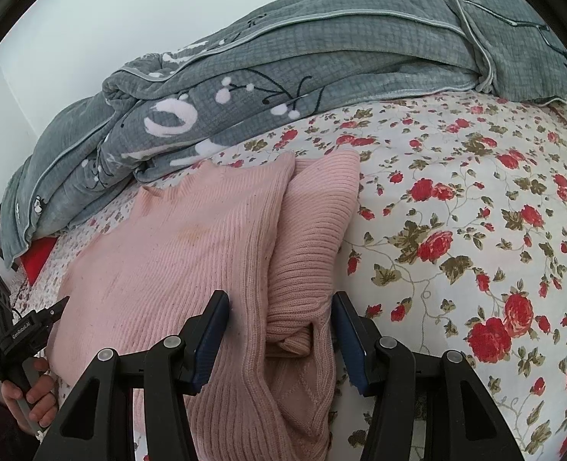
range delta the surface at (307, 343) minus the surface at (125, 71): -19.5cm.
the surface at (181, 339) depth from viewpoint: 7.5cm.
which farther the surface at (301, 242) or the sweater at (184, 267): The sweater at (184, 267).
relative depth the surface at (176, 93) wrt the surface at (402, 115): 8.4cm.
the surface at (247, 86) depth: 26.5cm.
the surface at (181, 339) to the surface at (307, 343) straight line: 5.4cm.
